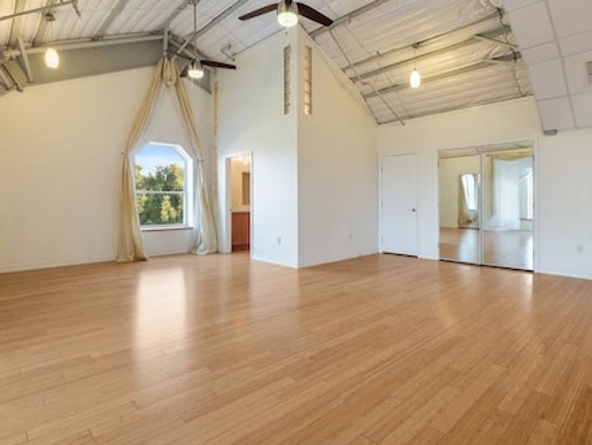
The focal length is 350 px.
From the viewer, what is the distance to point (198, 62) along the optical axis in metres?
5.19

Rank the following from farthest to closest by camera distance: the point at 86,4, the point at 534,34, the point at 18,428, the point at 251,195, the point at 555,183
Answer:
1. the point at 251,195
2. the point at 555,183
3. the point at 86,4
4. the point at 534,34
5. the point at 18,428

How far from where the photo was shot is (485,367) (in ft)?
7.90

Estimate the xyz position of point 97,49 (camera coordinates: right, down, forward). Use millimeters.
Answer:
(-3520, -3096, 6070)

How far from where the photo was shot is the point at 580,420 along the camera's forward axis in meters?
1.84

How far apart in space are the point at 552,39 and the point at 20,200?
7800 mm

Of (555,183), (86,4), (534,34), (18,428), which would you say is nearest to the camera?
(18,428)

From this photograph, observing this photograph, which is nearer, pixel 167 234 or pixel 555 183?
pixel 555 183

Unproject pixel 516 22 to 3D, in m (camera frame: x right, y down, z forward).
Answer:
(2.50, -2.27, 3.66)

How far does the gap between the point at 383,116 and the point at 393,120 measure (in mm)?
244

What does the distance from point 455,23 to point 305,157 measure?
9.82 feet

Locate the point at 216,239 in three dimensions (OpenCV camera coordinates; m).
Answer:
(-1.68, 0.34, 7.50)

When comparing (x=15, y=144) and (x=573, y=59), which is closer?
(x=573, y=59)

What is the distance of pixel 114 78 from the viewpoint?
6310 millimetres

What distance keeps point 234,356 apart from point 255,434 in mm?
891

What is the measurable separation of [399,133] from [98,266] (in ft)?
20.3

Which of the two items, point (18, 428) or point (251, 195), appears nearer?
point (18, 428)

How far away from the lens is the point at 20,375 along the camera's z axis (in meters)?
2.42

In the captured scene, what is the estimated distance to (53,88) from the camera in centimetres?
578

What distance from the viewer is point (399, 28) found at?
5.03 meters

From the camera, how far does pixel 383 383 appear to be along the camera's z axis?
2.23 meters

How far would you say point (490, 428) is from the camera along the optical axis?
1792mm

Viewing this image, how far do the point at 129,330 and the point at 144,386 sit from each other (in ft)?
3.59
